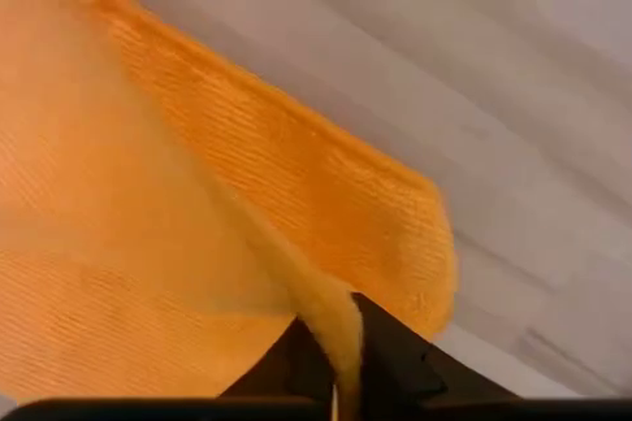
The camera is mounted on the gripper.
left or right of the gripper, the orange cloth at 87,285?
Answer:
left
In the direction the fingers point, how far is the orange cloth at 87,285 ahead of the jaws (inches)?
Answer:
1.3 in
